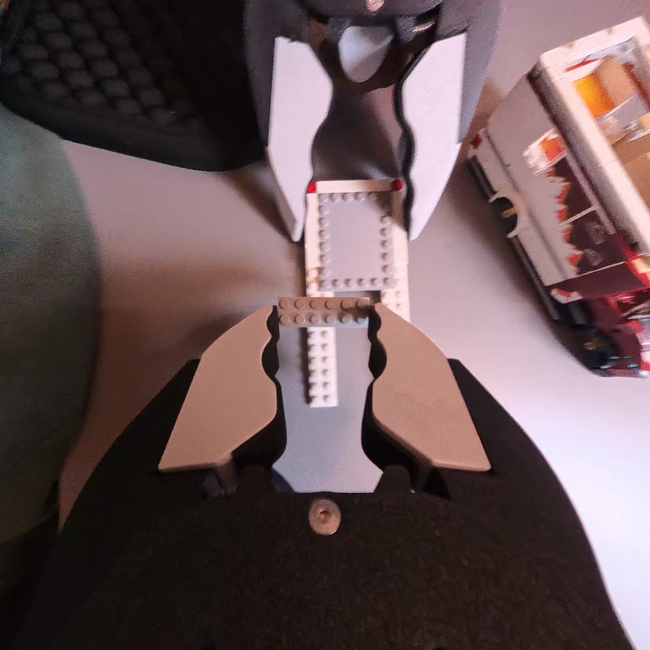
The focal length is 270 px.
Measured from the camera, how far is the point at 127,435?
6.8cm

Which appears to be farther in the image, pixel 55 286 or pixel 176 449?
pixel 55 286

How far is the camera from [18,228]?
0.141 meters

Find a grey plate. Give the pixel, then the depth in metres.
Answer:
[323, 313], 0.143 metres

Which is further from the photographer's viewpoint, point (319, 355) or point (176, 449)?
point (319, 355)

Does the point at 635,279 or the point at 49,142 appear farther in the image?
the point at 49,142

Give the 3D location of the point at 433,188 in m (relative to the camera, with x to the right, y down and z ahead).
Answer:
(0.061, -0.077, 0.153)

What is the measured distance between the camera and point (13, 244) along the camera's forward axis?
0.136m

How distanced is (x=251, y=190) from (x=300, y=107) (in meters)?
0.070

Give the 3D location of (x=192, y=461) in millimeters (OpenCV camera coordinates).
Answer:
(-30, 31, 62)

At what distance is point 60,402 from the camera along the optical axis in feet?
0.475

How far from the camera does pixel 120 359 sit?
170mm

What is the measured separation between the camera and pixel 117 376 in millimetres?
168

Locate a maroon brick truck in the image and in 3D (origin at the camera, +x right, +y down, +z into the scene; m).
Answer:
[580,246], at (0.145, -0.045, 0.154)

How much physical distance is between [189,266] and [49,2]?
0.186 m

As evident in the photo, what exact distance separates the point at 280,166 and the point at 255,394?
0.409 ft

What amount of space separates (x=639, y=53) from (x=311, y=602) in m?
0.267

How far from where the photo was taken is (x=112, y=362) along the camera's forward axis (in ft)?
0.555

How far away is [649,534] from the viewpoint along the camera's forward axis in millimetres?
179
